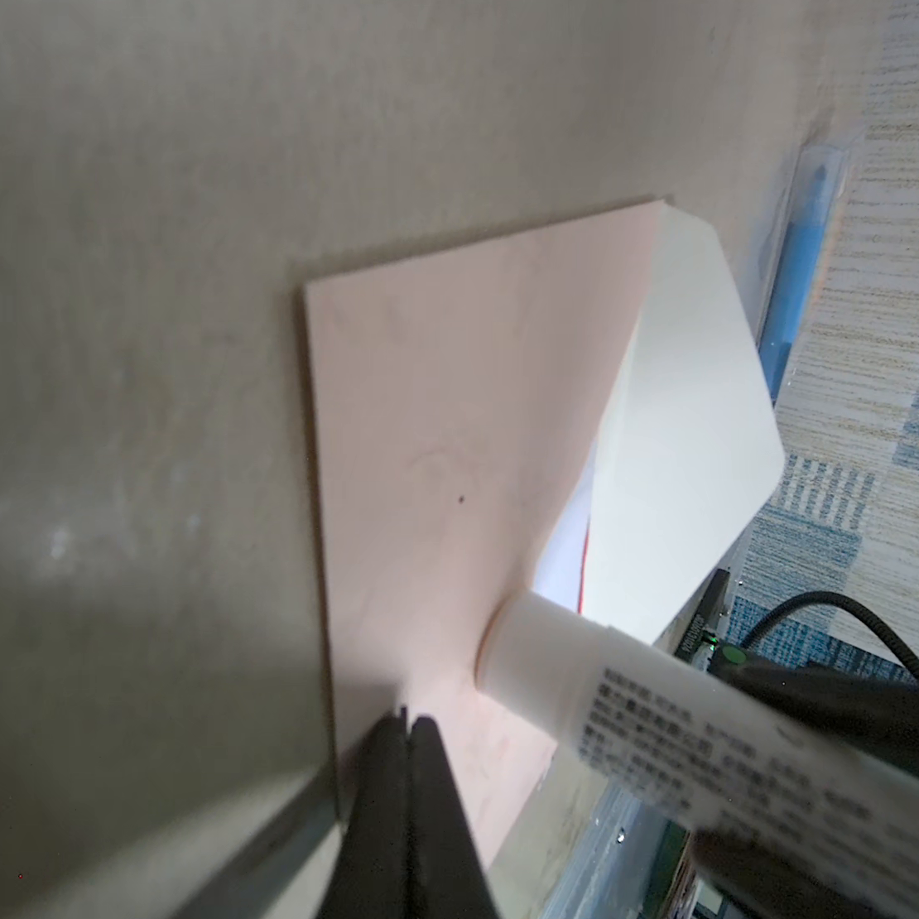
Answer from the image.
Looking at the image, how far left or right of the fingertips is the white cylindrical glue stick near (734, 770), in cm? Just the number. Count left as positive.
-5.2
